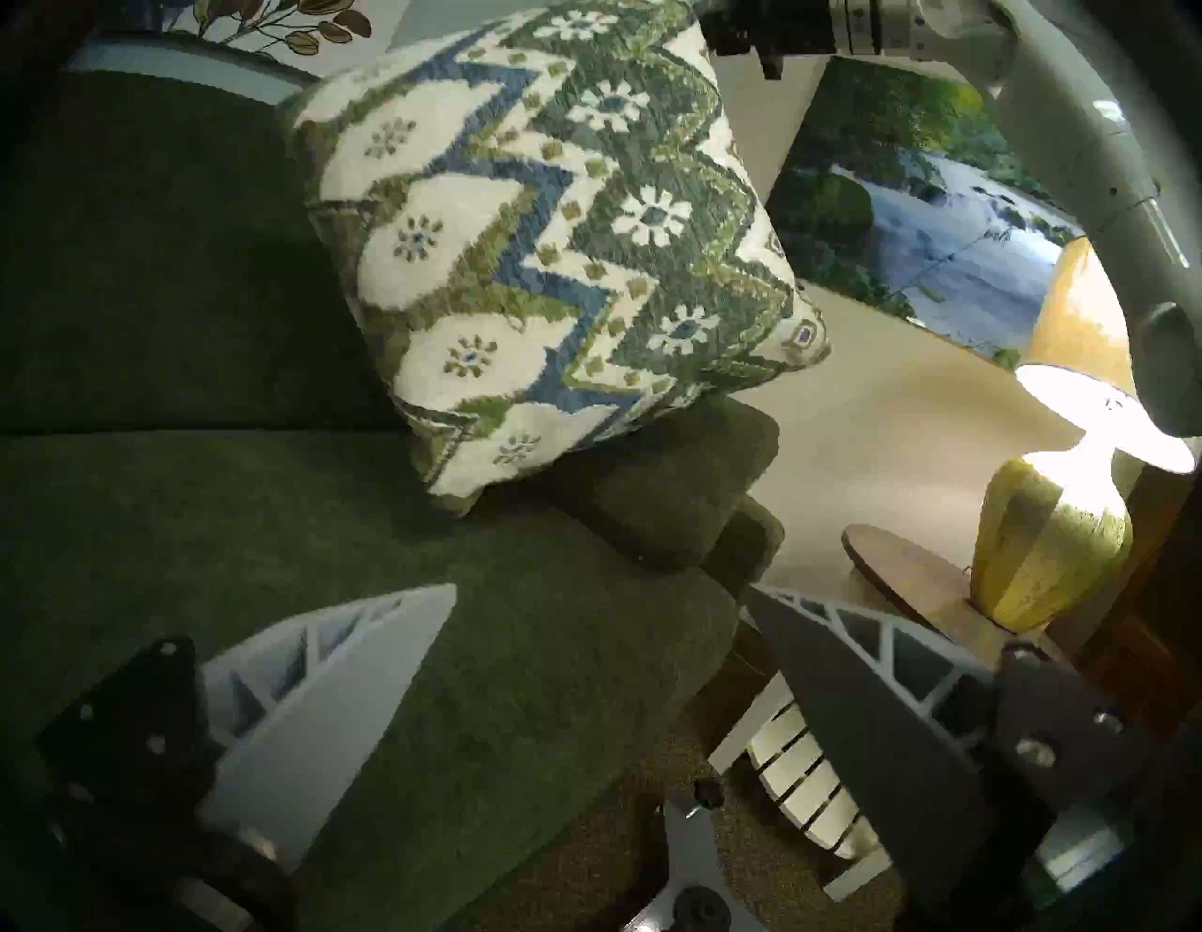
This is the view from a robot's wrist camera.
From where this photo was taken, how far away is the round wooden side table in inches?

Looks like 31.8 in.

